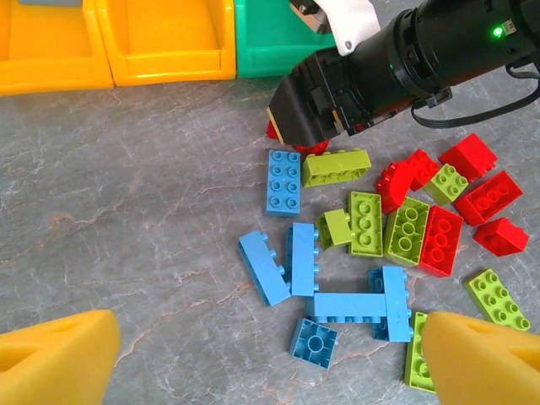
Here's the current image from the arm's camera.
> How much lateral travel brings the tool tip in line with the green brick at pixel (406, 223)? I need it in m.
It comes to 0.132 meters to the right.
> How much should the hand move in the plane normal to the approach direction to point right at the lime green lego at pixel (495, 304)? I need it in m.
The gripper should go 0.219 meters to the right and 0.155 meters down.
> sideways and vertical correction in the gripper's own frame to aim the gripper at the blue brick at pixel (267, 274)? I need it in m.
The in-plane displacement from the gripper axis to the blue brick at pixel (267, 274) amounts to 0.003 meters to the left and 0.104 meters down.
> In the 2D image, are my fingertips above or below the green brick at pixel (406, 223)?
In the 2D image, the fingertips are below the green brick at pixel (406, 223).
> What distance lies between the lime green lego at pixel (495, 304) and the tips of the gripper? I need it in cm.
My estimate: 32.2 centimeters.
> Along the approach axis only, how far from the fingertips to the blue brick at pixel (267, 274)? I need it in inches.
Approx. 6.2 inches.
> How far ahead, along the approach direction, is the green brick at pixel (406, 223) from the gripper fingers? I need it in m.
About 0.215 meters along the axis.
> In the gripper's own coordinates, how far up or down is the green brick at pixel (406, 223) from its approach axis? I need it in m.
In gripper coordinates, the vertical correction needed to align with the green brick at pixel (406, 223) is 0.086 meters down.
